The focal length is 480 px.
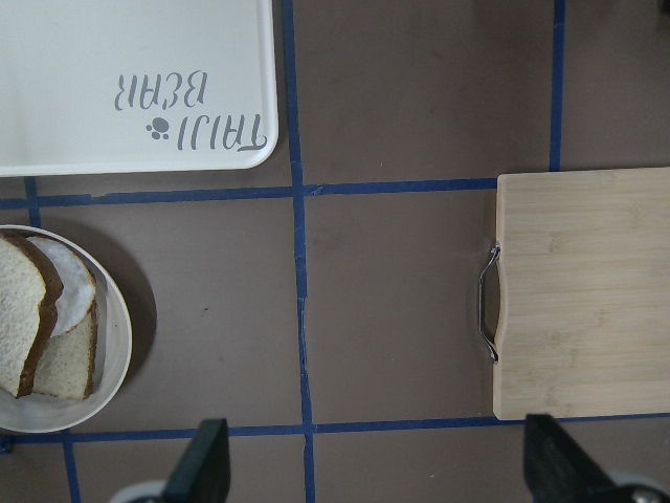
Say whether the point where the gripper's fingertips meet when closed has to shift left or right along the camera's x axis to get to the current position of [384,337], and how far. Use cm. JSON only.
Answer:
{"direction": "right", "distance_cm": 3.2}

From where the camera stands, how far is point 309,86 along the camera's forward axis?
0.432 m

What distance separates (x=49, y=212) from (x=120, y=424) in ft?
0.729

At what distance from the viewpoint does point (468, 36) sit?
16.79 inches

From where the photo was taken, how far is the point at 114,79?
0.427 m

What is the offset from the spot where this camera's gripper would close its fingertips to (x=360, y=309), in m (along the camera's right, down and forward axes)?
(0.008, 0.000, 0.310)

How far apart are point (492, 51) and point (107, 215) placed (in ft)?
1.253

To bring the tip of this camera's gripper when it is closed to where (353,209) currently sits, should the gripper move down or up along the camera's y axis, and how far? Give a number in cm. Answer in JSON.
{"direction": "up", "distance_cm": 9.7}

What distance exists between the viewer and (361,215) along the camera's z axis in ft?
1.488

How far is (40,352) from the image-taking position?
435 mm

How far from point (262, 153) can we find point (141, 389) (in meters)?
0.265

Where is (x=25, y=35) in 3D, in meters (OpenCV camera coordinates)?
(-0.275, -0.186, 0.418)

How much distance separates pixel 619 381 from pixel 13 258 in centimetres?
56.8

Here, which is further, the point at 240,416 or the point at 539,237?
the point at 240,416

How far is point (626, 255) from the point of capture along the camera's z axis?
44.8cm

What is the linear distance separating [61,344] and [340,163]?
31.5 cm

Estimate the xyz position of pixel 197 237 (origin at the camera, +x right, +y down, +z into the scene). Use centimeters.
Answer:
(-13.6, -1.0, 45.6)

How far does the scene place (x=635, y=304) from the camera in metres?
0.456

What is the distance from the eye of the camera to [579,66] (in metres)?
0.432

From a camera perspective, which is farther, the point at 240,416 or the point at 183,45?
the point at 240,416

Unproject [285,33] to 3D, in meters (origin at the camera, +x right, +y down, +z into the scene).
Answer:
(-0.049, -0.189, 0.424)

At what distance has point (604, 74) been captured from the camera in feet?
1.421

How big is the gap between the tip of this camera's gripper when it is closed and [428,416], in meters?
0.358

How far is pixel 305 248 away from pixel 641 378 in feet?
1.151

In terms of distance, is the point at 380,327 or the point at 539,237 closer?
the point at 539,237
